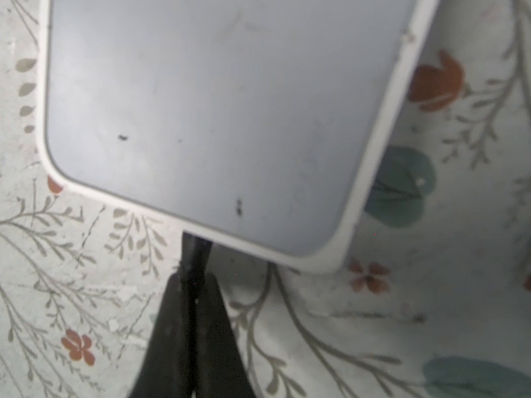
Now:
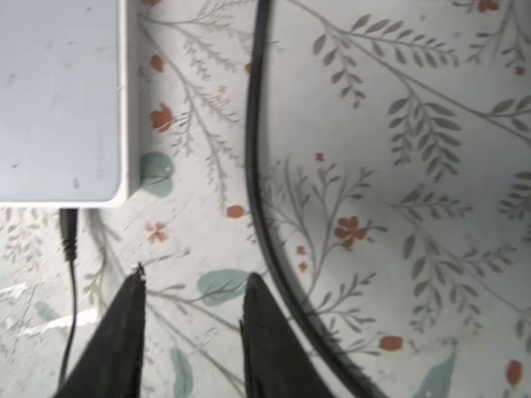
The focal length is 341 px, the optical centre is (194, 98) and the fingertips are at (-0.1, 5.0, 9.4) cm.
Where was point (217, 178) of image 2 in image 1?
[529, 220]
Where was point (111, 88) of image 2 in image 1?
[384, 33]
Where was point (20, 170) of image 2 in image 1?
[133, 148]
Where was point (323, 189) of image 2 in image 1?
out of view
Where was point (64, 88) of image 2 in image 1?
[265, 4]
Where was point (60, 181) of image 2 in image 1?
[208, 193]
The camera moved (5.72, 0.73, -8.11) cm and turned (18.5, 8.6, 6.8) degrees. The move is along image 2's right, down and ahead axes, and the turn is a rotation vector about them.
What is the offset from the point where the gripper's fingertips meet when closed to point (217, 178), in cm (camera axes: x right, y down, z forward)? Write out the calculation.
Match in image 1: (529, 220)
Lens distortion: small
Without the rotation = (529, 220) rotated by (-18.5, -8.6, -6.8) degrees = (499, 295)
Parallax in x = 499 − 217 = 282 px
Pixels from centre = 499 − 194 = 305 px
Depth = (focal length × move right − pixels from centre × move ahead) ÷ parallax = (341 × 5.72 − 305 × (-8.11)) ÷ 282 = (1950.52 − (-2473.55)) ÷ 282 = 4424.07 ÷ 282 = 15.7 cm
Right of the camera ≈ 1.1 cm
Down from the camera ≈ 3.5 cm
From the fingertips = (right, down, depth) − fingertips = (1.1, 3.5, 15.7) − (-0.1, 5.0, 9.4) = (1.2, -1.5, 6.3) cm
If I closed now, would that point be between the fingertips? no
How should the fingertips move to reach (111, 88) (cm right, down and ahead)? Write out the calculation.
Match in image 1: (384, 33)
Lens distortion: small
Without the rotation = (384, 33) rotated by (-18.5, -8.6, -6.8) degrees = (317, 127)
Parallax in x = 317 − 111 = 206 px
Pixels from centre = 317 − 194 = 123 px
Depth = (focal length × move right − pixels from centre × move ahead) ÷ parallax = (341 × 5.72 − 123 × (-8.11)) ÷ 206 = (1950.52 − (-997.53)) ÷ 206 = 2948.05 ÷ 206 = 14.3 cm
Right of the camera = (x − centre x) × depth ÷ focal length = (111 − 194) × 14.3 ÷ 341 = -3.5 cm
Down from the camera = (y − centre y) × depth ÷ focal length = (88 − 98) × 14.3 ÷ 341 = -0.4 cm
From the fingertips = (right, down, depth) − fingertips = (-3.5, -0.4, 14.3) − (-0.1, 5.0, 9.4) = (-3.4, -5.4, 4.9) cm
If I closed now, would that point be between the fingertips? no
